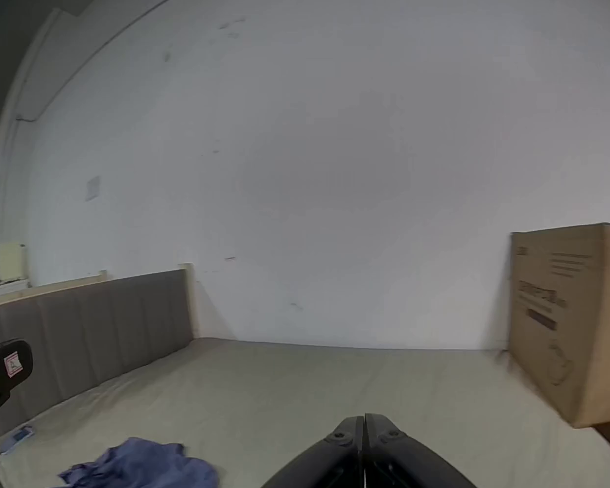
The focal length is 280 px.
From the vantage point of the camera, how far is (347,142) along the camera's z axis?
114.2 cm

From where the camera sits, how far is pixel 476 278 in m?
0.952

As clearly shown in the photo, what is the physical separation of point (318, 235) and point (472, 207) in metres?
0.643

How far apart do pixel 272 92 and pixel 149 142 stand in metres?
0.891

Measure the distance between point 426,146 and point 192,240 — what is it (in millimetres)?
1204

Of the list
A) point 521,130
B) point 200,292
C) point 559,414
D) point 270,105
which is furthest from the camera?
point 200,292

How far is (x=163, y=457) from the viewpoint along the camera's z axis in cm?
43.3

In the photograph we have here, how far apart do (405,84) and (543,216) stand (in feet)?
2.674

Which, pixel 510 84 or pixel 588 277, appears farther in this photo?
pixel 510 84

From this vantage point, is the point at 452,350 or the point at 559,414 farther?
the point at 452,350

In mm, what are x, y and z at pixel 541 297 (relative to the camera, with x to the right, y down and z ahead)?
(718, 136, 625)

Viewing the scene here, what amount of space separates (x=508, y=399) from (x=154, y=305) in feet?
4.562

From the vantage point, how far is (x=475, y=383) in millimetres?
652

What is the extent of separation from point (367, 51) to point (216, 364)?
1.505m

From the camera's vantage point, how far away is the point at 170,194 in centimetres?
150.4

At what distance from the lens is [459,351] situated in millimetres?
928

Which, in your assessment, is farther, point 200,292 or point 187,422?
point 200,292

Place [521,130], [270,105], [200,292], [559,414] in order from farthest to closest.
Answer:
[200,292], [270,105], [521,130], [559,414]

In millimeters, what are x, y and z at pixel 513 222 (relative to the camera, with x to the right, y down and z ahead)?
(813, -122, 894)

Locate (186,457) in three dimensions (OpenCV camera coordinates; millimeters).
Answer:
(-281, 421, 442)

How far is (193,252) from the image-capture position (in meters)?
1.433

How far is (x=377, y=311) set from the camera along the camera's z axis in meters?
1.091

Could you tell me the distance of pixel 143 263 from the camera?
5.239 ft
